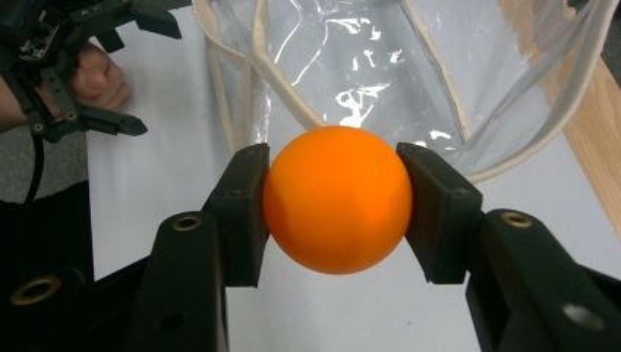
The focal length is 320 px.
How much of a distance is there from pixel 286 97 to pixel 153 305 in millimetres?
86

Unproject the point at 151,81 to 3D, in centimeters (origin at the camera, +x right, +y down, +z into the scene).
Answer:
(-18.2, -10.8, 36.4)

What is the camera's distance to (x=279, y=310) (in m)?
0.294

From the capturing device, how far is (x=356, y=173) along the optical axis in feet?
0.284

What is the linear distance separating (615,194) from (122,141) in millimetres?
525

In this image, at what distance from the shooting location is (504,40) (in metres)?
0.359

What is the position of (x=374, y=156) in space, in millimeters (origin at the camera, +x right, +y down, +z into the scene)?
(18, -6, 91)

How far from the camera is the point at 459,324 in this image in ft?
0.934

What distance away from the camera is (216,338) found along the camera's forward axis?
0.047m

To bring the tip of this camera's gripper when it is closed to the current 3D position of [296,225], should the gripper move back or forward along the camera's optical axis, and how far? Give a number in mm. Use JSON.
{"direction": "back", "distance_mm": 25}

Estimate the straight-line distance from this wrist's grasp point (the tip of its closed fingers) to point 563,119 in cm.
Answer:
9.4

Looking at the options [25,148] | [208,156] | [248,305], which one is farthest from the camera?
[25,148]

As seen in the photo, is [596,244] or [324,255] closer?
[324,255]

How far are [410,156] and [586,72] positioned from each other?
8.8 centimetres

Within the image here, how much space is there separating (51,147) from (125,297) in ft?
4.306

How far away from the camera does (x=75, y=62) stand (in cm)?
26.8

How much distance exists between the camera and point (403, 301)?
292 mm

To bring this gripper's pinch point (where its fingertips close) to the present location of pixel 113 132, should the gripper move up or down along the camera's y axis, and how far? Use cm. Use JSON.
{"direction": "up", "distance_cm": 3.9}

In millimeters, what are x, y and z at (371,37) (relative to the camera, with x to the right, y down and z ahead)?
(71, -161, 370)

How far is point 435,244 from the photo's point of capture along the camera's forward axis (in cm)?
8.1

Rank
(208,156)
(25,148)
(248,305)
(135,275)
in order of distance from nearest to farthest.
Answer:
(135,275)
(248,305)
(208,156)
(25,148)

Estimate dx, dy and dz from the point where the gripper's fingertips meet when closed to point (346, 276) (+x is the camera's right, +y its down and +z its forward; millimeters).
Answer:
(25, 88, 187)

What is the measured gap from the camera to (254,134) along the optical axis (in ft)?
0.591

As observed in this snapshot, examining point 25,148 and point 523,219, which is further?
point 25,148

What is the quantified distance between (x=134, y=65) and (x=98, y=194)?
0.155 meters

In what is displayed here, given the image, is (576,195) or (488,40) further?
(488,40)

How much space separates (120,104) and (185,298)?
0.353m
